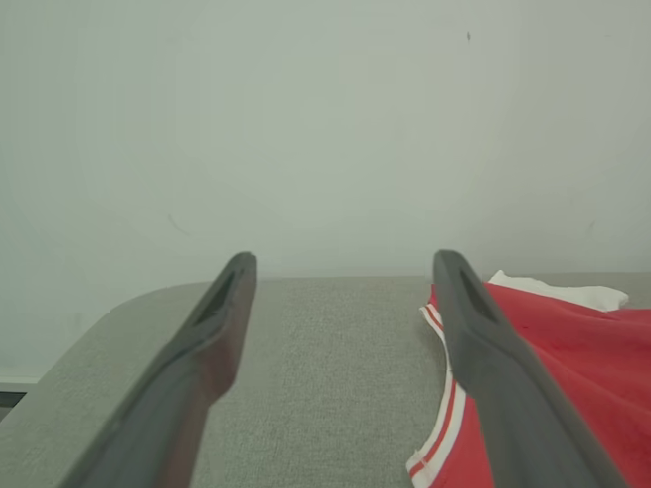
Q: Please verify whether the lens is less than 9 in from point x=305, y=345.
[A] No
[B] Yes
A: [A]
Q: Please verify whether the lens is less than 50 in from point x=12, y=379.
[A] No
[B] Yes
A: [B]
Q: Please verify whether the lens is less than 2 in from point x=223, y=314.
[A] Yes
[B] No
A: [B]
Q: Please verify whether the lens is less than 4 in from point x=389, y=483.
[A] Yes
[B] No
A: [B]
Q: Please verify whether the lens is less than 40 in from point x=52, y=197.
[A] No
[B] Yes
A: [B]
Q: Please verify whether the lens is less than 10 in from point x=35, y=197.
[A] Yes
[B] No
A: [B]
